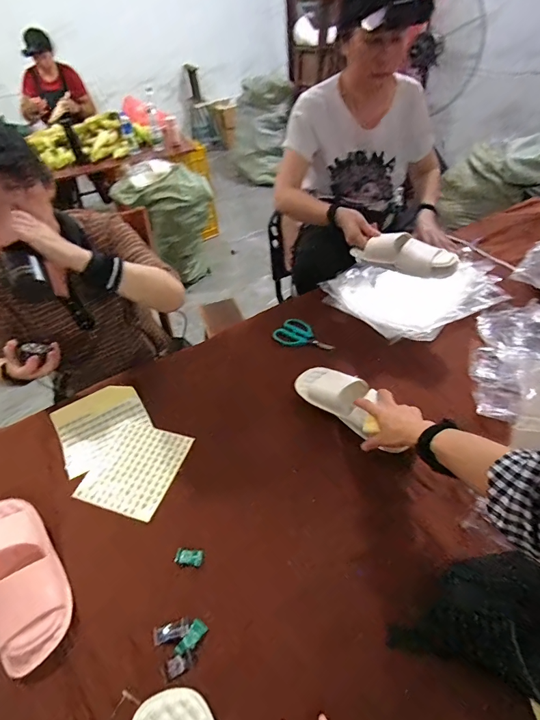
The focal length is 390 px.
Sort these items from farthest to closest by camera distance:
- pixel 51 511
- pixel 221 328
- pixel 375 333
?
pixel 221 328 → pixel 375 333 → pixel 51 511

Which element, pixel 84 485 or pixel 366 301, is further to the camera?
pixel 366 301

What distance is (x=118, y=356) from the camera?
1.031 meters

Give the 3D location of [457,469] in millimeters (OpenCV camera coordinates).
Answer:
(238, 139, 490)

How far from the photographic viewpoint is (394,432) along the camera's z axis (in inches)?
23.56

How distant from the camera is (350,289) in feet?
3.355

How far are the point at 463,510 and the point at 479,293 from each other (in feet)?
2.024

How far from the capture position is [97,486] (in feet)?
2.281

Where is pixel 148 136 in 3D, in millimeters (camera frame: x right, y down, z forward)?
(-726, -1336, 2309)

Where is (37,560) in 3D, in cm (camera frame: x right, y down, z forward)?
(-35.0, 30.3, 58.2)

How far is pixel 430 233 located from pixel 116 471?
101.8 cm

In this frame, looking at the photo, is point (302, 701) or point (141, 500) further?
point (141, 500)

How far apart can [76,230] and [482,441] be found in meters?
0.902

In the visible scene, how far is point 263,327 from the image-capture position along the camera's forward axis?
3.206 ft

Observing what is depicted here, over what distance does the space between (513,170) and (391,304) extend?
5.637 ft

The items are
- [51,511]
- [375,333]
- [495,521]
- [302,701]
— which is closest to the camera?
[495,521]

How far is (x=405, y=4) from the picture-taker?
0.822 m

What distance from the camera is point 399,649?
0.509m

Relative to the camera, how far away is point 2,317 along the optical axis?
90.4cm

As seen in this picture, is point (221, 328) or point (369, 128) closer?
point (369, 128)

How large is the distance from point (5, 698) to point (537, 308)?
1.152 m

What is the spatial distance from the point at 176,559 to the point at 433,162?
1.225 metres

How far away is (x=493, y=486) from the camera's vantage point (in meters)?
0.385
